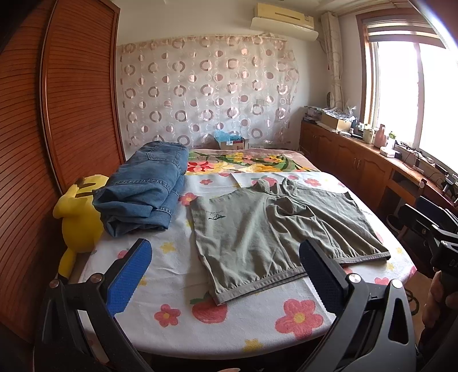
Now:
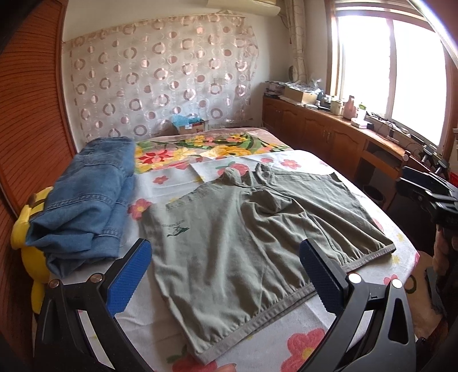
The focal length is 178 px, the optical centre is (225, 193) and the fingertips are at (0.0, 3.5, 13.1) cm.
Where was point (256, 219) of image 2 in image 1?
[275, 216]
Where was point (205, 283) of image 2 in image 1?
[232, 250]
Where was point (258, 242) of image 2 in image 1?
[275, 232]
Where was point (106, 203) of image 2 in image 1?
[166, 188]
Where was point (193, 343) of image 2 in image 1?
[215, 285]
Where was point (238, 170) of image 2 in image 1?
[268, 181]
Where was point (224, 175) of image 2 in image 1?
[257, 184]
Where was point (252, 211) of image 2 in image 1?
[274, 210]
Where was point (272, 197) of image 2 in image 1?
[291, 203]
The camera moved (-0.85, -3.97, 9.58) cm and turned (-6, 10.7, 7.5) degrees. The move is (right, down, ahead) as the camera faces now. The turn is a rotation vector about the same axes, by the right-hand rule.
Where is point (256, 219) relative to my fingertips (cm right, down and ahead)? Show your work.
Same point in image 1: (275, 216)
Lens distortion: small
Corrected for the turn = (275, 216) rotated by (6, -10.7, -7.5) degrees = (242, 192)
Parallax in y = 192 − 219 = -27 px
Pixels from centre = 192 − 193 = -1 px
Depth = (focal length × move down − pixels from centre × move ahead) ÷ parallax = (178 × (-3.97) − (-1) × 9.58) ÷ (-27) = (-706.66 − (-9.58)) ÷ (-27) = -697.08 ÷ (-27) = 25.8 cm
Right of the camera = (x − centre x) × depth ÷ focal length = (256 − 225) × 25.8 ÷ 178 = 4.5 cm
Down from the camera = (y − centre y) × depth ÷ focal length = (219 − 193) × 25.8 ÷ 178 = 3.8 cm
From the fingertips = (right, down, depth) − fingertips = (4.5, 3.8, 25.8) − (0.0, 3.5, 13.1) = (4.5, 0.3, 12.7) cm
Would closing now pinch that exact spot? no
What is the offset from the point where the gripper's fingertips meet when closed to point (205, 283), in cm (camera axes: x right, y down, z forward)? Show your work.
Same point in image 1: (232, 250)
Lens distortion: too large to triangulate
Depth ≈ 19.0 cm
Right of the camera ≈ -2.4 cm
Down from the camera ≈ 10.6 cm
From the fingertips = (right, down, depth) − fingertips = (-2.4, 10.6, 19.0) − (0.0, 3.5, 13.1) = (-2.4, 7.1, 5.9) cm
Would closing now pinch that exact spot? no
